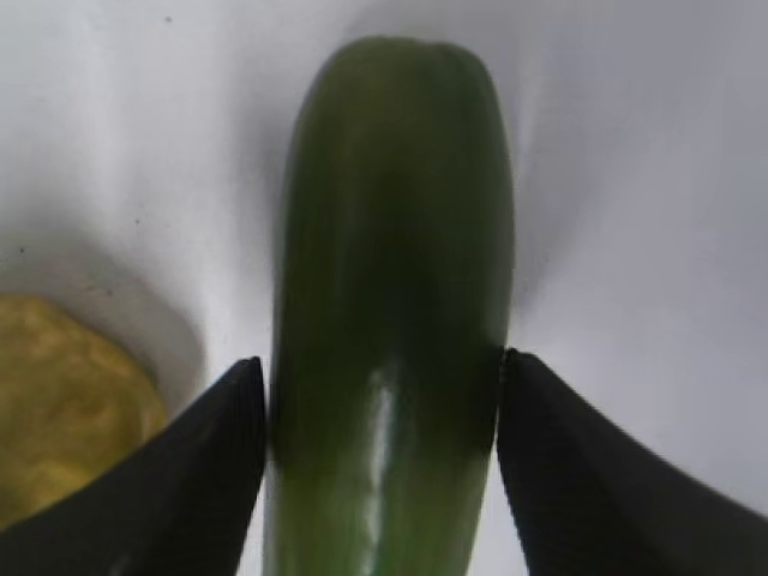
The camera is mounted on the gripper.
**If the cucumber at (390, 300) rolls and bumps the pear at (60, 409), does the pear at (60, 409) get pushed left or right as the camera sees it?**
left

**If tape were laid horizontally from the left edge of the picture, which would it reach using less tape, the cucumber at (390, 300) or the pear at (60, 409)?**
the pear

